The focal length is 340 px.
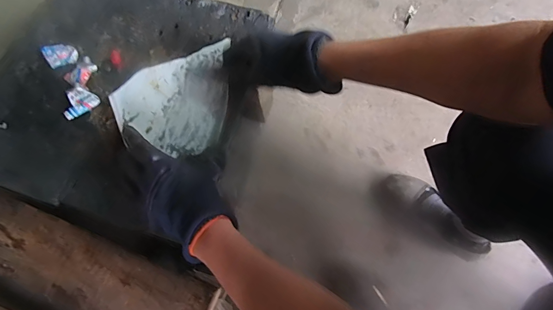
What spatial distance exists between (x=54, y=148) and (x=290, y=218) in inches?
17.79

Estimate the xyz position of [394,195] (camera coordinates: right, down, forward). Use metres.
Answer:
(0.240, 0.083, 0.699)

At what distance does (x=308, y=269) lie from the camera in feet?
2.283

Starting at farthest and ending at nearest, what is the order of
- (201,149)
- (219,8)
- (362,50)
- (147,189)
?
(219,8)
(201,149)
(147,189)
(362,50)

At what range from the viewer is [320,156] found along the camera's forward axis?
75.3 centimetres

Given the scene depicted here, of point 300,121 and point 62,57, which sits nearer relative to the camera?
point 62,57

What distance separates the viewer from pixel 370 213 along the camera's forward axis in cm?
73.6

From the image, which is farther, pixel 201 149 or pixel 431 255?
pixel 431 255

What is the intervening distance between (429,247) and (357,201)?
17.0cm

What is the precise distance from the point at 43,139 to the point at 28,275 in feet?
0.832

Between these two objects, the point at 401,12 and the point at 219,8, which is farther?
the point at 401,12

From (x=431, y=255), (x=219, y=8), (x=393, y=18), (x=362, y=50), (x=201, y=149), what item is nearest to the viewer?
(x=362, y=50)

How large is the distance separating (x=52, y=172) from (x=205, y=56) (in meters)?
0.246

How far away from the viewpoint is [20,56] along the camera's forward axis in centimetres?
49.2

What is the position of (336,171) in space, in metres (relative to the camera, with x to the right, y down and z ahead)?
(0.131, 0.037, 0.745)

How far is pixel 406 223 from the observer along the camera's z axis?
69.0 cm

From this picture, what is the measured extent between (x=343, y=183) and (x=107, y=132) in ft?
1.563

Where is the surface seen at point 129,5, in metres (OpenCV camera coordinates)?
(-0.222, -0.226, 0.520)

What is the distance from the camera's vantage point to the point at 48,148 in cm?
44.8

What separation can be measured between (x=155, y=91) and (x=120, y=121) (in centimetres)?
5.9

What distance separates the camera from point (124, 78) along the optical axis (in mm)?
481

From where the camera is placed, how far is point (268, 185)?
0.749 m

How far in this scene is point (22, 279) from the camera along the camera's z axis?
0.554 metres
